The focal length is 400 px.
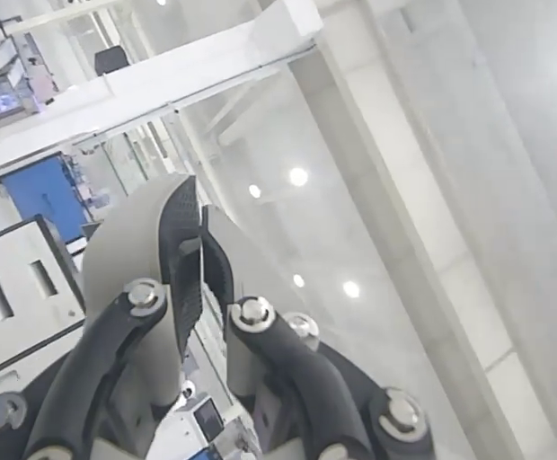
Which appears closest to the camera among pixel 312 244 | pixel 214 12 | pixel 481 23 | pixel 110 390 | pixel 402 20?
pixel 110 390

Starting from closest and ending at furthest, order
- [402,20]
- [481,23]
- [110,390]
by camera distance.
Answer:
[110,390]
[481,23]
[402,20]

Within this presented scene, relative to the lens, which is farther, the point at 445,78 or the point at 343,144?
the point at 343,144

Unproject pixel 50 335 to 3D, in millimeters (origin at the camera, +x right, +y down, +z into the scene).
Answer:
(-613, 281, 995)

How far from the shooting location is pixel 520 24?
2.834 meters

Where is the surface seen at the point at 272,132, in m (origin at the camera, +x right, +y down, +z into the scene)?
(-0.103, -1.083, 4.339)

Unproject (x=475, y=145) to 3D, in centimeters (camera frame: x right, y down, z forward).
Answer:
(146.0, -69.2, 345.5)

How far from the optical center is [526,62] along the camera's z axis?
9.607 feet

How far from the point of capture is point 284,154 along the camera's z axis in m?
4.386

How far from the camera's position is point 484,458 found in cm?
447.0

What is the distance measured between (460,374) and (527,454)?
69.8cm

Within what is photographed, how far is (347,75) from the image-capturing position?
11.277 ft

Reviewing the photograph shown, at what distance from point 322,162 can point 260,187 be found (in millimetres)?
938

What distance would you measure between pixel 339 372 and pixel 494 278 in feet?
13.785

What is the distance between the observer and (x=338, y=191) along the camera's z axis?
4.187 meters

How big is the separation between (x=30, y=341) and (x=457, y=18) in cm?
339.1

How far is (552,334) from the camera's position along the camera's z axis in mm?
3784

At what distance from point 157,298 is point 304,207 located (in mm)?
4472

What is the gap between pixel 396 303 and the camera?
4.402 meters

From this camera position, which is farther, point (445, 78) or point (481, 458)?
point (481, 458)

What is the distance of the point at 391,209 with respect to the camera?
4013 millimetres

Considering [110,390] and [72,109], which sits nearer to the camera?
[110,390]

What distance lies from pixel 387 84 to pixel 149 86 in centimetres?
207.6
